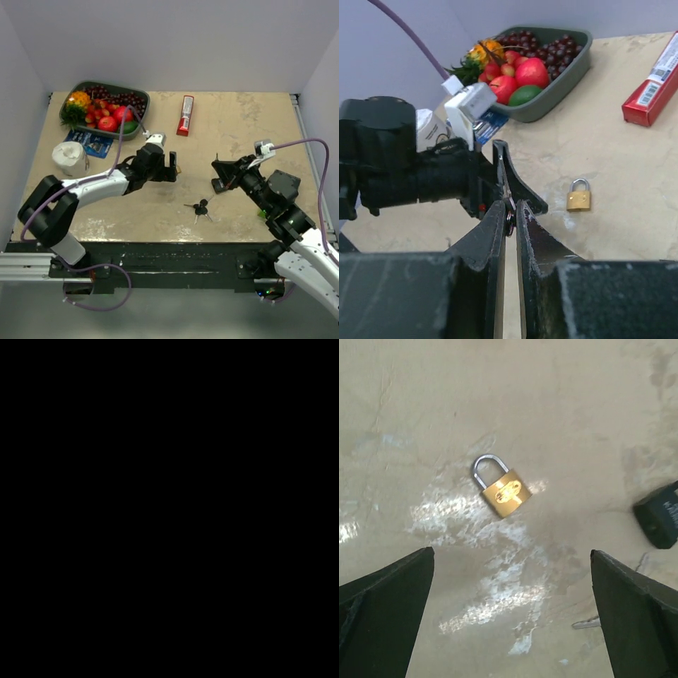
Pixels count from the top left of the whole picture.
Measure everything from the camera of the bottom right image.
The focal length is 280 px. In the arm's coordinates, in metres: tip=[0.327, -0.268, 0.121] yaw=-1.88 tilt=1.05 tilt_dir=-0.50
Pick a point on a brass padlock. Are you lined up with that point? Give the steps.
Brass padlock: at (502, 490)
Going straight down, the gripper lands at: (478, 557)
Error right in the picture ~ 0.017 m
Error up in the picture ~ 0.059 m
Picture right, in the arm's axes = (cos(yaw), sin(yaw)) = (cos(-1.88), sin(-1.88)) = (-0.304, -0.953)
Picture up, in the arm's axes = (-sin(yaw), cos(yaw)) = (0.953, -0.304)
Move = error right * picture right + error up * picture up = 0.017 * (-0.304, -0.953) + 0.059 * (0.953, -0.304) = (0.051, -0.034) m
Target = tip + move = (0.327, -0.268) + (0.051, -0.034) = (0.378, -0.302) m
Length of the move = sqrt(0.051**2 + (-0.034)**2) = 0.061 m
Lined up (within 0.02 m)? 0.061 >= 0.02, so no
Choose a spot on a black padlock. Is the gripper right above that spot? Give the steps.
Black padlock: at (665, 519)
Going straight down, the gripper lands at: (478, 557)
Error right in the picture ~ 0.189 m
Error up in the picture ~ 0.039 m
Picture right, in the arm's axes = (cos(yaw), sin(yaw)) = (cos(-1.88), sin(-1.88)) = (-0.304, -0.953)
Picture up, in the arm's axes = (-sin(yaw), cos(yaw)) = (0.953, -0.304)
Move = error right * picture right + error up * picture up = 0.189 * (-0.304, -0.953) + 0.039 * (0.953, -0.304) = (-0.020, -0.192) m
Target = tip + move = (0.327, -0.268) + (-0.020, -0.192) = (0.307, -0.460) m
Length of the move = sqrt((-0.020)**2 + (-0.192)**2) = 0.193 m
Lined up (within 0.02 m)? 0.193 >= 0.02, so no
